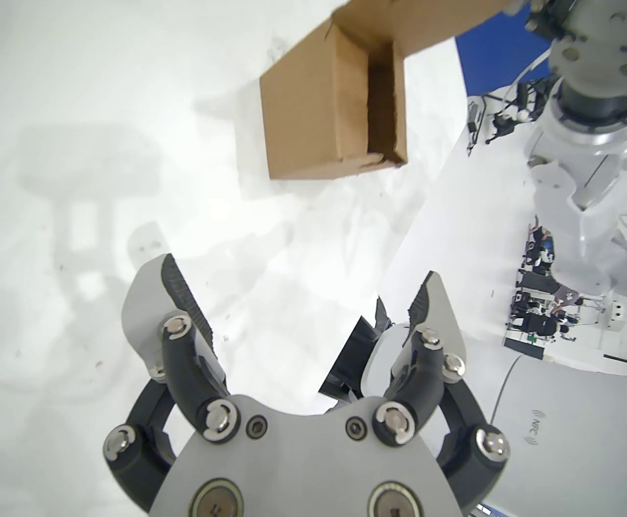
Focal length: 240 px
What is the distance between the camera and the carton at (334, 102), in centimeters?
13.5
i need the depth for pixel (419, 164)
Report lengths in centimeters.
36.3
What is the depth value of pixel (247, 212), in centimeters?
19.4
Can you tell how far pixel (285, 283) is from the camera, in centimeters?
23.0
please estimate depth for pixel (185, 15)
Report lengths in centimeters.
14.1
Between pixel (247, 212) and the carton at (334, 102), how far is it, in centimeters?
10.2
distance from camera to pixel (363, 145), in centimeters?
15.6
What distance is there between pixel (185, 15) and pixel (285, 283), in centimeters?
21.2
